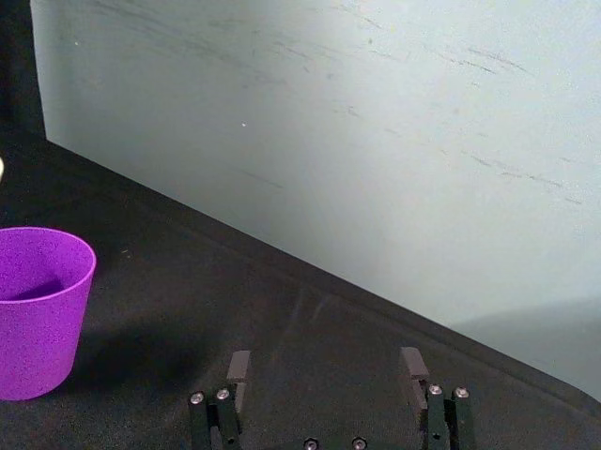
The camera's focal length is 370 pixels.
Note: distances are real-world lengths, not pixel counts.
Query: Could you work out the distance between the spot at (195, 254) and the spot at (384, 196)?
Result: 0.415 m.
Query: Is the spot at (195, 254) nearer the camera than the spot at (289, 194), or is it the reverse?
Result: The spot at (195, 254).
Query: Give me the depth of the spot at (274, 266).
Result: 0.412 m.
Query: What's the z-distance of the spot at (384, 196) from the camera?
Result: 0.695 m.
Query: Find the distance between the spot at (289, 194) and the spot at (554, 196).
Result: 0.466 m.
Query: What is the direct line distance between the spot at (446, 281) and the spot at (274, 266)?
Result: 0.444 m.
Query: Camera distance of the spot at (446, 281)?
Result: 0.719 m.
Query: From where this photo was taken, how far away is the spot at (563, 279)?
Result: 0.649 m.
